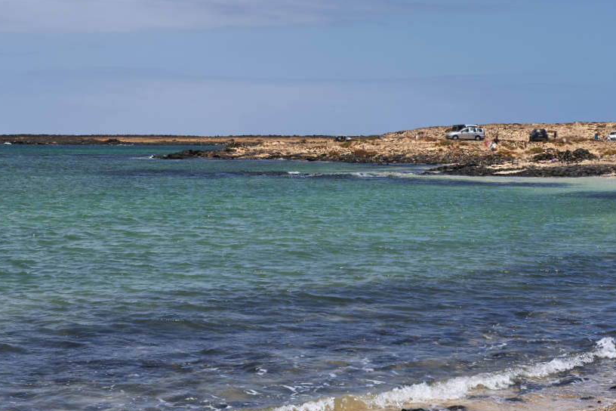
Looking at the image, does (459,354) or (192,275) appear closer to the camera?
(459,354)

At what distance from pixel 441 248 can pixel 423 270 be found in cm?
461

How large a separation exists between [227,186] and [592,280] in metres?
42.8

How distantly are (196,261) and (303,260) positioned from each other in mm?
3059

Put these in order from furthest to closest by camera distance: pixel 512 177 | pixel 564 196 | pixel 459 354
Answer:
1. pixel 512 177
2. pixel 564 196
3. pixel 459 354

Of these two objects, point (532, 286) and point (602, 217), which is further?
point (602, 217)

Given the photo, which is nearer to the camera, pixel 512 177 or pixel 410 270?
pixel 410 270

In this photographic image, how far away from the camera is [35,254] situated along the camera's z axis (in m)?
25.6

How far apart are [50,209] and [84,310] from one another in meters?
26.4

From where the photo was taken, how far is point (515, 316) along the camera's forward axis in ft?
56.8

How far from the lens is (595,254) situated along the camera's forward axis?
26158 mm

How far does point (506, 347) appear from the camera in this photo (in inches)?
578

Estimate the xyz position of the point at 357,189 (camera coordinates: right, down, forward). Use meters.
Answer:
(3.49, -1.13, 59.64)

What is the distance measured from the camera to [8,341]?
14.9m

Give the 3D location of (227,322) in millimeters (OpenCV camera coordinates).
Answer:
(-1554, 2269, 16680)

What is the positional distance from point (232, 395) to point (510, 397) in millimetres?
3874

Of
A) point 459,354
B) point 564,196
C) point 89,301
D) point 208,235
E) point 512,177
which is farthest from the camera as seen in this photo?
point 512,177

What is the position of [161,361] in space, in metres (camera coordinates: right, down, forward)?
(-2.35, 2.50, 13.80)

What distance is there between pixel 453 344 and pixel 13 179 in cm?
6578

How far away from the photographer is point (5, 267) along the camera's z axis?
2321 centimetres

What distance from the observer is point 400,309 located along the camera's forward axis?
1804cm

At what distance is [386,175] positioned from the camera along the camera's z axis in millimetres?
77807

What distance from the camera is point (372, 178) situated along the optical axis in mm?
73166
